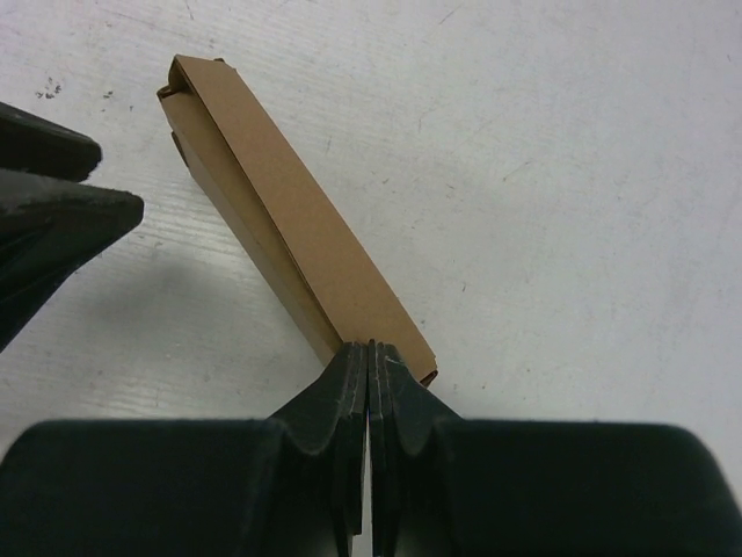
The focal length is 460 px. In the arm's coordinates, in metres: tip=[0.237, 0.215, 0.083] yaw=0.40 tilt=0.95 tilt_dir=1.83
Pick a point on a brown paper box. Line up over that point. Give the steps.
Brown paper box: at (279, 214)
Going straight down, the gripper lands at: (359, 334)
Gap right in the picture ≈ -0.026 m
Gap up in the picture ≈ 0.039 m
Picture right, in the arm's axes = (cos(yaw), sin(yaw)) = (cos(0.40), sin(0.40)) = (0.921, 0.389)
Picture up, in the arm's axes = (-sin(yaw), cos(yaw)) = (-0.389, 0.921)
Move = gap right × picture right + gap up × picture up = -0.026 × (0.921, 0.389) + 0.039 × (-0.389, 0.921) = (-0.039, 0.026) m
Goal = tip + move = (0.237, 0.215) + (-0.039, 0.026) = (0.198, 0.241) m
Distance to move = √((-0.039)² + 0.026²) = 0.047 m
Lined up before moving (within 0.02 m)? 0.047 ≥ 0.02, so no
